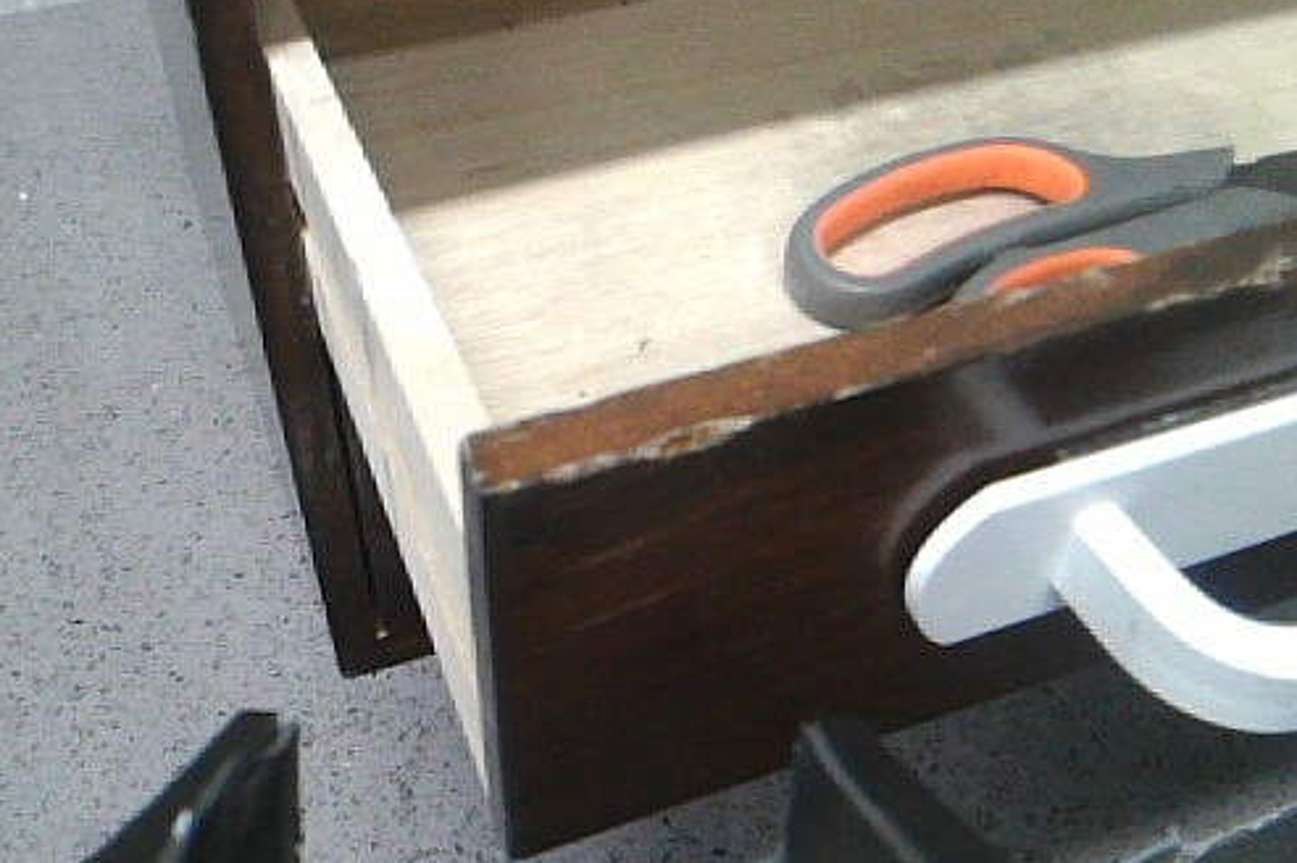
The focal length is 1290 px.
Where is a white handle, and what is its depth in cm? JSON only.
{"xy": [1058, 535], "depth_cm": 17.1}
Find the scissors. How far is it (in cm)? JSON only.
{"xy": [1111, 211], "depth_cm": 28.6}
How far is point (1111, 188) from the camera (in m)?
0.289
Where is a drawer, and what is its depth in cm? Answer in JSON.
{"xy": [538, 122], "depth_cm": 32.5}
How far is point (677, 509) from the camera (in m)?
0.151
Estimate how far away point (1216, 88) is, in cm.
33.8
